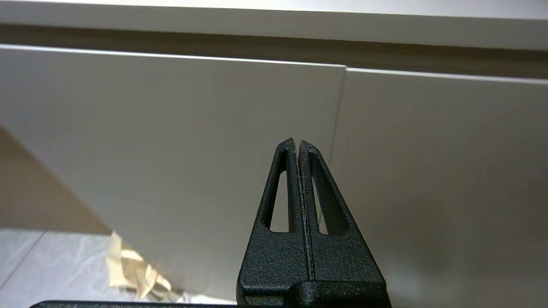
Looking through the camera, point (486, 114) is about 0.270 metres away.
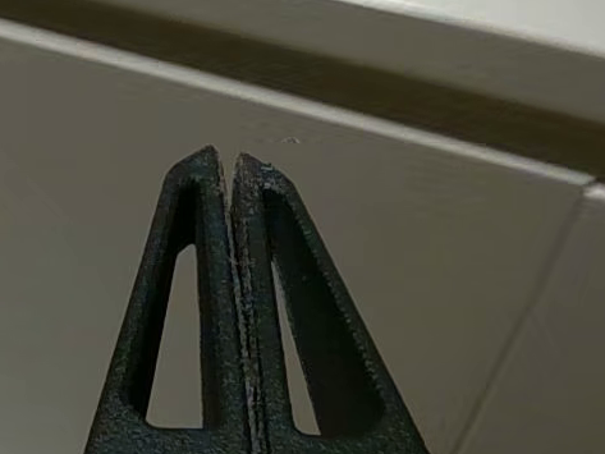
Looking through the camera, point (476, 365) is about 0.368 metres away.
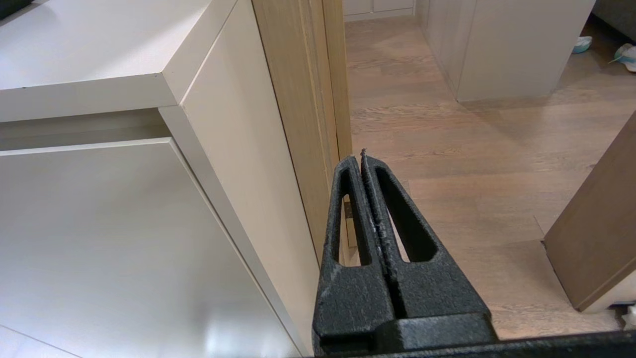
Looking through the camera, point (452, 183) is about 1.225 metres away.
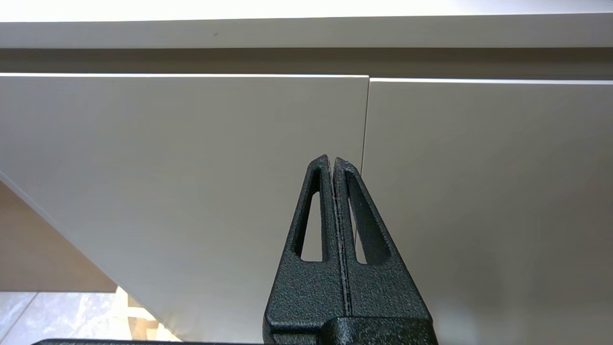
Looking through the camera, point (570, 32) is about 0.232 metres away.
